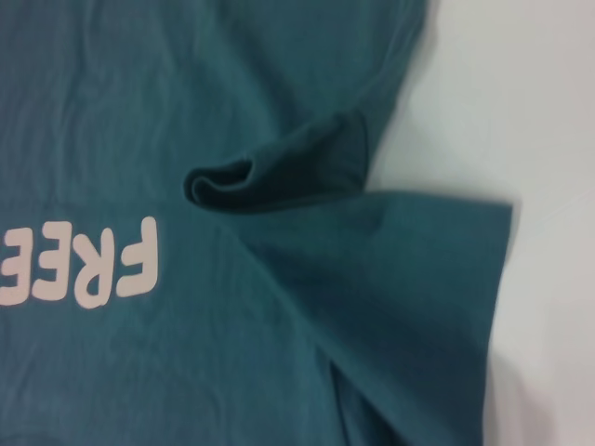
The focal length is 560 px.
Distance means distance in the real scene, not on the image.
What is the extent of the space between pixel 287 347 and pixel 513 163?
140mm

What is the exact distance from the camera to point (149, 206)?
353 mm

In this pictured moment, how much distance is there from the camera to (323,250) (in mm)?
281

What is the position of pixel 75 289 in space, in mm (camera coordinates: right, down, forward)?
(-147, 41, 368)

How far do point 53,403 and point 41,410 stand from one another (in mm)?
11

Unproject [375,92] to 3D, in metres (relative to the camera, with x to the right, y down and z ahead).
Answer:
(0.037, -0.068, 0.288)

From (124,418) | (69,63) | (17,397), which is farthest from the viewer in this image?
(69,63)

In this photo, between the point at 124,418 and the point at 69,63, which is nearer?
the point at 124,418

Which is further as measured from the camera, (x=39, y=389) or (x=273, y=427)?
(x=39, y=389)

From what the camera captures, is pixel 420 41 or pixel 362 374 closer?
pixel 362 374

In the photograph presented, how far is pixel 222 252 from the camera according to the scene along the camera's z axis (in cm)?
31.8

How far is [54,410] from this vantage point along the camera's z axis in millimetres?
355

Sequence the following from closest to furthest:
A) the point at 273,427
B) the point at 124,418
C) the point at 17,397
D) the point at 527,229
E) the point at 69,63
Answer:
the point at 527,229, the point at 273,427, the point at 124,418, the point at 17,397, the point at 69,63

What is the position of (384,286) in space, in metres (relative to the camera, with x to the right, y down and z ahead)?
(0.039, 0.029, 0.267)

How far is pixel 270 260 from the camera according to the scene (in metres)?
0.287

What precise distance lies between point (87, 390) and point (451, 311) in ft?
0.740

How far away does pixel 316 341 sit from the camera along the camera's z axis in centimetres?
27.1

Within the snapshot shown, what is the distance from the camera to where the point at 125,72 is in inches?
15.40

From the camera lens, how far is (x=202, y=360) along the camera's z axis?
1.013 feet

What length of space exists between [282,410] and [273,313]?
1.88 inches

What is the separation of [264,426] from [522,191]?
166mm

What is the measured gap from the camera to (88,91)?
1.329 feet

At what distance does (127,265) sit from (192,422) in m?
0.106
